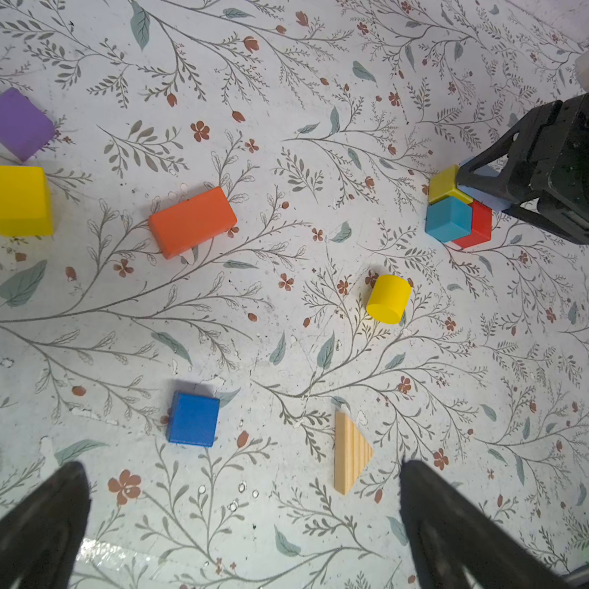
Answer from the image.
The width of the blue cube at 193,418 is 1.2 in.
